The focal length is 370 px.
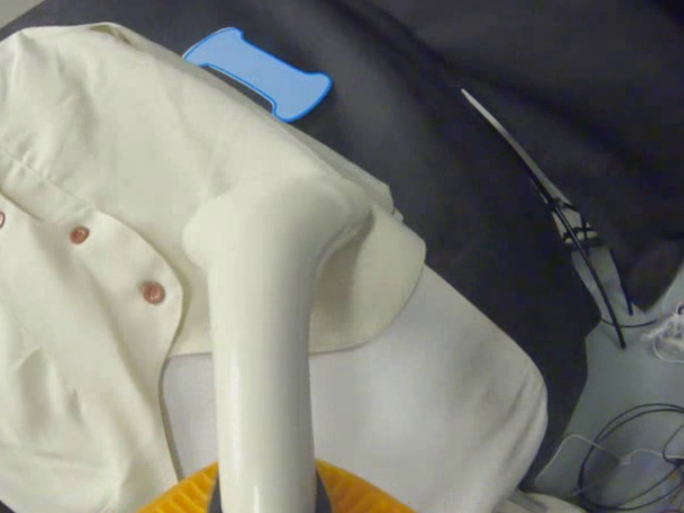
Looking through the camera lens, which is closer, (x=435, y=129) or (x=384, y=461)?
(x=384, y=461)

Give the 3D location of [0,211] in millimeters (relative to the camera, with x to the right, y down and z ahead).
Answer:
(-245, -53, 187)

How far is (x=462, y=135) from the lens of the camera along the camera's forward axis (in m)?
0.734

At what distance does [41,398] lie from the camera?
167mm

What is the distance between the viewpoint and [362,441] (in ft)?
0.653

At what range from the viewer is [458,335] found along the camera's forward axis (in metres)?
0.223

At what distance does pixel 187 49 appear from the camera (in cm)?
61.2

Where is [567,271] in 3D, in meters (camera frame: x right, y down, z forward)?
(0.615, 0.017, 0.872)

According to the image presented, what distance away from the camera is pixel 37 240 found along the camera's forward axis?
18.7 centimetres

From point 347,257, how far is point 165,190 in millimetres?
128

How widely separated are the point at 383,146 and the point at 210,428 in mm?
598

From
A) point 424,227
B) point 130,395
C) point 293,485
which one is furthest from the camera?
point 424,227

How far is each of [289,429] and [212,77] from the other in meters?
0.299

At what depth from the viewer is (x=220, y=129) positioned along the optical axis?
0.233 meters

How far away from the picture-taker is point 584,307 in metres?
0.920

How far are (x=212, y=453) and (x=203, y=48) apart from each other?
798 millimetres

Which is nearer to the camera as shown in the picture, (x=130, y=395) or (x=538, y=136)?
(x=130, y=395)

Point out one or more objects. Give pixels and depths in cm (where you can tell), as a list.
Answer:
- cream garment steamer (263, 386)
- cream button-front shirt (25, 262): 18.3 cm
